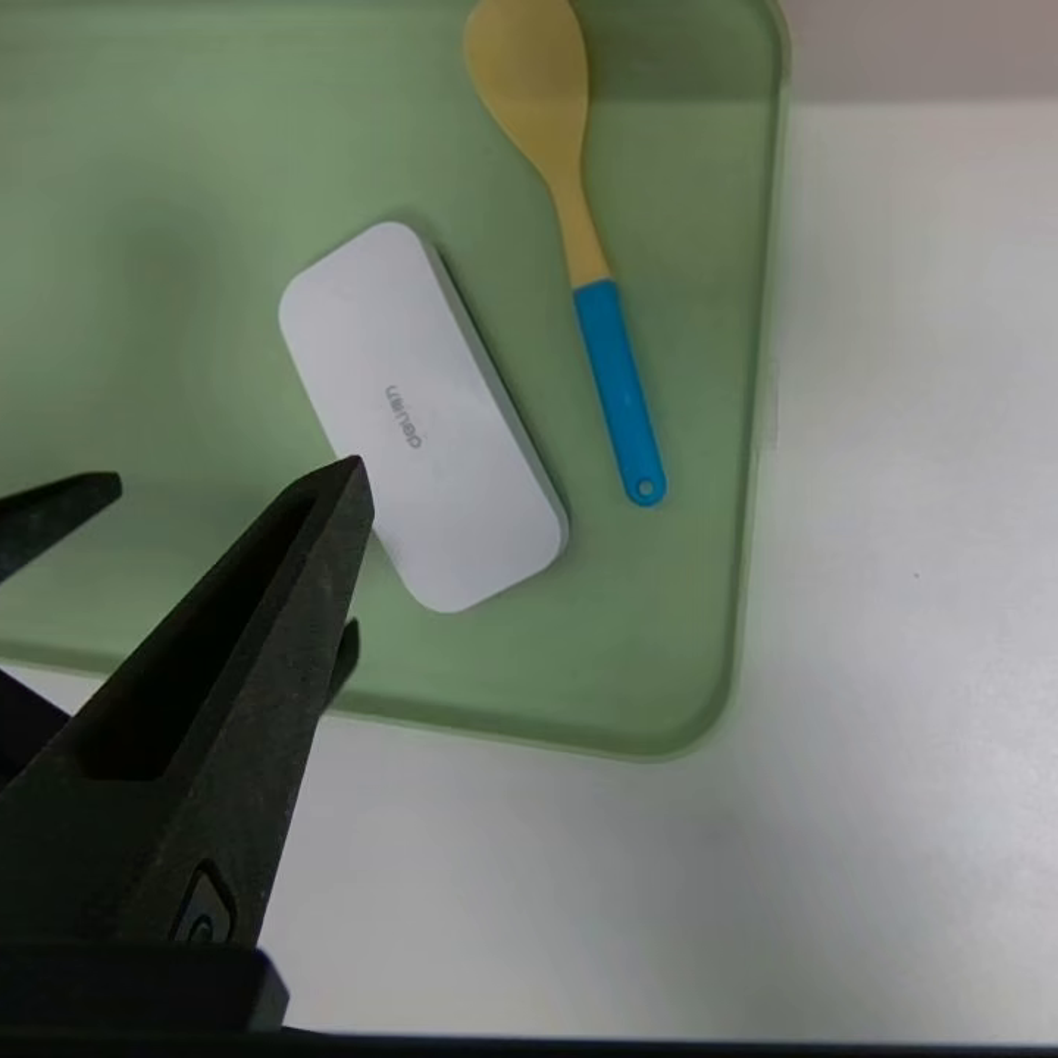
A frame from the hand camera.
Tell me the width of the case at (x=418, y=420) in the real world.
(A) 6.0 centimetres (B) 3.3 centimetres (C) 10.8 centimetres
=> A
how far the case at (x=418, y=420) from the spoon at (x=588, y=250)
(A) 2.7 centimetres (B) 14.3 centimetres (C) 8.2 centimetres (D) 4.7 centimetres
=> C
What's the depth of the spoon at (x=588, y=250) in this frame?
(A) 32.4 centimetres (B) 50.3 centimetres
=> A
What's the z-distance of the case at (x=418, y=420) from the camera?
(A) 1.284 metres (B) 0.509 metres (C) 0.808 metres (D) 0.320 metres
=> D
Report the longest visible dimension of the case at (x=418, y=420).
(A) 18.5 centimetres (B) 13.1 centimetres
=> B
